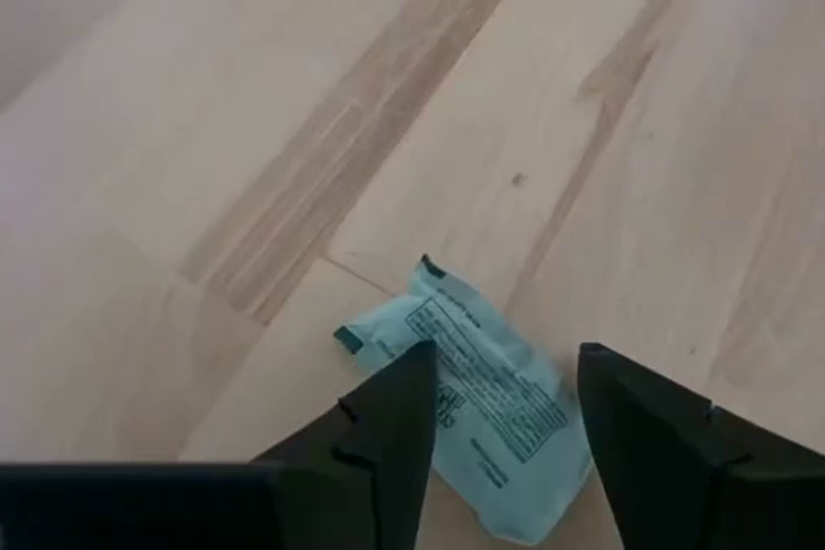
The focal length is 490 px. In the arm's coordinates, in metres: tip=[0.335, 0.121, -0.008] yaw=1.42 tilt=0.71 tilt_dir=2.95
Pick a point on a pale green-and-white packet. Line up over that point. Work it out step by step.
Pale green-and-white packet: at (478, 401)
Going straight down, the gripper lands at: (505, 360)
Gap right in the picture ≈ -0.006 m
Gap up in the picture ≈ -0.008 m
Picture right, in the arm's axes = (cos(yaw), sin(yaw)) = (cos(1.42), sin(1.42)) = (0.150, 0.989)
Picture up, in the arm's axes = (-sin(yaw), cos(yaw)) = (-0.989, 0.150)
Move = gap right × picture right + gap up × picture up = -0.006 × (0.150, 0.989) + (-0.008) × (-0.989, 0.150) = (0.007, -0.007) m
New position = tip + move = (0.335, 0.121) + (0.007, -0.007) = (0.342, 0.114) m
Distance to move = √(0.007² + (-0.007)²) = 0.010 m
Lined up to begin with (within 0.02 m)? 0.010 < 0.02, so yes
